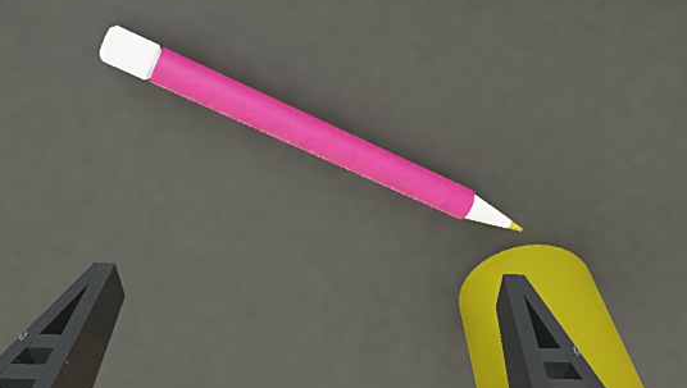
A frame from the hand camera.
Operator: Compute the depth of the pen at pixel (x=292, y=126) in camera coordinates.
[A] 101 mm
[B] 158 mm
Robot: B
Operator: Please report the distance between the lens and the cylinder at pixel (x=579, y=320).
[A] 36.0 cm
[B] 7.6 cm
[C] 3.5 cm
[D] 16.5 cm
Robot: D
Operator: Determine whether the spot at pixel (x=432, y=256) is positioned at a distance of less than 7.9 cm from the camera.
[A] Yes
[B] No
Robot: B
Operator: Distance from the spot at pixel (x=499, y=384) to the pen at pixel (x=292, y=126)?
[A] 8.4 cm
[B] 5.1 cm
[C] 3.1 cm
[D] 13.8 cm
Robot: A
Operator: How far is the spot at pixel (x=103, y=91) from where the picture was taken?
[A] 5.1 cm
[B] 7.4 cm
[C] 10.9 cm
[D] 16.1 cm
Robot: D
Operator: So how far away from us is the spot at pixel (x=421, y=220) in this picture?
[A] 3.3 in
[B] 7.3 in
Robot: B
